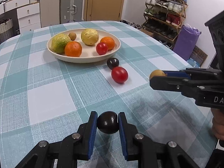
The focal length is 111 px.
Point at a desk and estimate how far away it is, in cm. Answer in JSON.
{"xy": [39, 92], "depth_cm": 16.6}
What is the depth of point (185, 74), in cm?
13.9
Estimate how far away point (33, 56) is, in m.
0.24
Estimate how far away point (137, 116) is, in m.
0.16
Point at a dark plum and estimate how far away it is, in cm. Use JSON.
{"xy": [107, 122], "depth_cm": 10.8}
